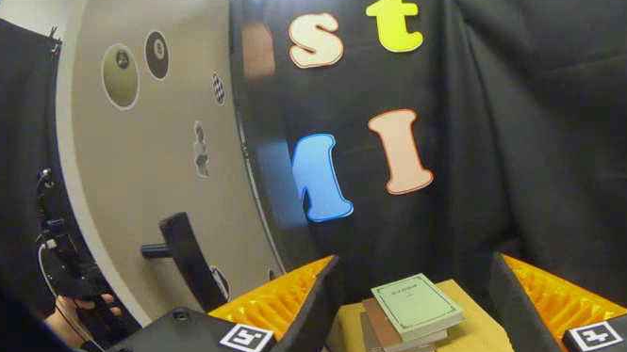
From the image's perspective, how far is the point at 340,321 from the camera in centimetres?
83.5

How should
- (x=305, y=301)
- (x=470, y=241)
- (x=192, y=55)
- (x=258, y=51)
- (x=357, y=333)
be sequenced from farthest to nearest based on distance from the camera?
(x=470, y=241) → (x=357, y=333) → (x=258, y=51) → (x=192, y=55) → (x=305, y=301)

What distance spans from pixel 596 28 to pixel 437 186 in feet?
2.509

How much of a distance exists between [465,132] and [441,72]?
0.270m

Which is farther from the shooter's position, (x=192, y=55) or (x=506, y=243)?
(x=506, y=243)

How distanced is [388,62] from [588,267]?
1.001 metres

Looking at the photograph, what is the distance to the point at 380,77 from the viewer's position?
961 mm

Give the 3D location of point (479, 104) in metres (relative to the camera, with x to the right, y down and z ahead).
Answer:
(0.541, -0.265, 0.859)

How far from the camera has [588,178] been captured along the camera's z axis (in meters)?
0.520

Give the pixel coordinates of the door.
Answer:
[140, 166]

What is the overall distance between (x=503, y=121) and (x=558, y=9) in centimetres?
43.1

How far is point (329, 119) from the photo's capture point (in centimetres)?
97.5

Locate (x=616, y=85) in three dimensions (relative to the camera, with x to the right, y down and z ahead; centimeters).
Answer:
(66.1, -21.7, 38.8)

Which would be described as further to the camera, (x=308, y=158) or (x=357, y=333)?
(x=308, y=158)

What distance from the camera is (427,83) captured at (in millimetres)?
948

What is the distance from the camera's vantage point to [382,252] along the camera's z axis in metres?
0.990

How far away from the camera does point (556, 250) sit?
25.27 inches

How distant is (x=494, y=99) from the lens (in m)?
0.786
